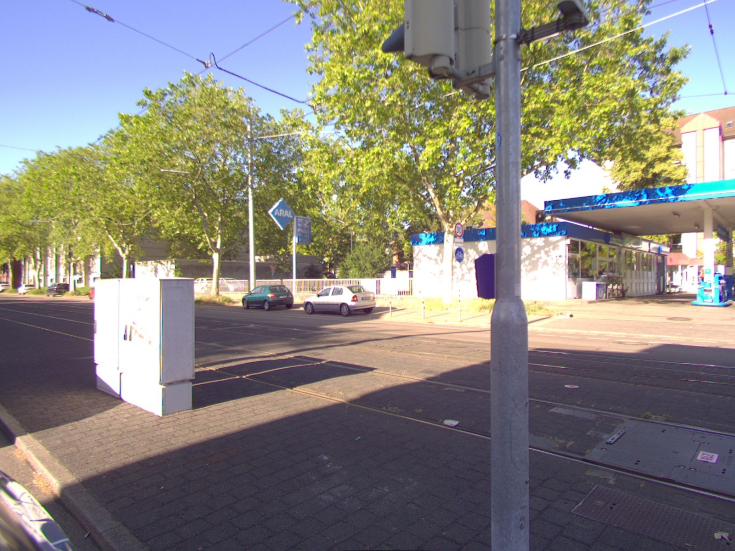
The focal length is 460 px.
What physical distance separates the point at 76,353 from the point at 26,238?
6296 cm

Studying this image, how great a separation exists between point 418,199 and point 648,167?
38285 mm

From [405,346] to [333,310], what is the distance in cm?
1282

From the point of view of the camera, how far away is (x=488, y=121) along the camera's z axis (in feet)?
5.95

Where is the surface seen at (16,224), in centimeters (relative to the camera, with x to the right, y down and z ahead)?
(-4384, -624, 5919)

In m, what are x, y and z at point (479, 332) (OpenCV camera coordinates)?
(3.30, 1.64, 13.38)

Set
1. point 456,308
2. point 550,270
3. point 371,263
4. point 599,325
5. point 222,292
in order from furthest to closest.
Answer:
point 222,292, point 371,263, point 550,270, point 456,308, point 599,325

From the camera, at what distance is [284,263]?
53369mm

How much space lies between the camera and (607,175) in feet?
194

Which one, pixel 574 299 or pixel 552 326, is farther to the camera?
pixel 574 299

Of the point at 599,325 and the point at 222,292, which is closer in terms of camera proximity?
the point at 599,325

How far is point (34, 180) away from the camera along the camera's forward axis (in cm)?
4908

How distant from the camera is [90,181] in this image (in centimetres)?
3910

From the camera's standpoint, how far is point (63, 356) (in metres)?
8.93

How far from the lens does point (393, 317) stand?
20.1m

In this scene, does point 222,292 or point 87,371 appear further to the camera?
point 222,292

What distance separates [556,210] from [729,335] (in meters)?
11.5

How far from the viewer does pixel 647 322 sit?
15029 mm

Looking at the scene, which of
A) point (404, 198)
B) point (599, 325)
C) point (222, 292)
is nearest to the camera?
point (599, 325)

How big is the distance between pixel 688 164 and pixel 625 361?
2096 inches

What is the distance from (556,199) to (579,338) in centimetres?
1232

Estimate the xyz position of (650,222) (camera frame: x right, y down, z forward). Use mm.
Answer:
(16733, -3023, 26355)

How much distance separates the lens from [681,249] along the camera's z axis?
174 ft
